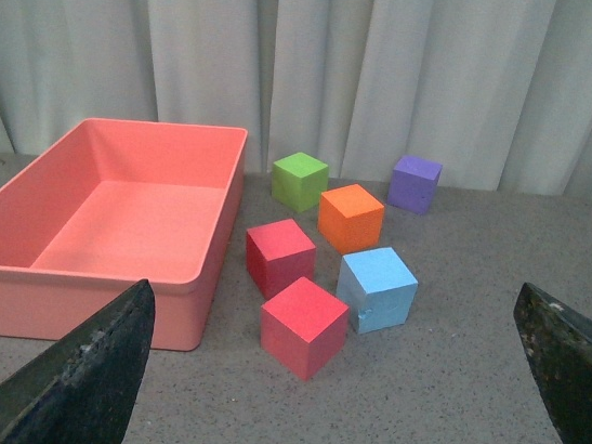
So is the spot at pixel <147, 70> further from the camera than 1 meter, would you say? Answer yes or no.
No.
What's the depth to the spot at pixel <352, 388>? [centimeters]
Roughly 39.7 centimeters.
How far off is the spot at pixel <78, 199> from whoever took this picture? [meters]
Roughly 0.606 meters.
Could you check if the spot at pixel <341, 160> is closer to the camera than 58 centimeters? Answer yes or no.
No.
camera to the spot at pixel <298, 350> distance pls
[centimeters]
Roughly 38.4 centimeters.
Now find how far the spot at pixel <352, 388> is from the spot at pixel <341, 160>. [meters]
Roughly 0.423 meters.
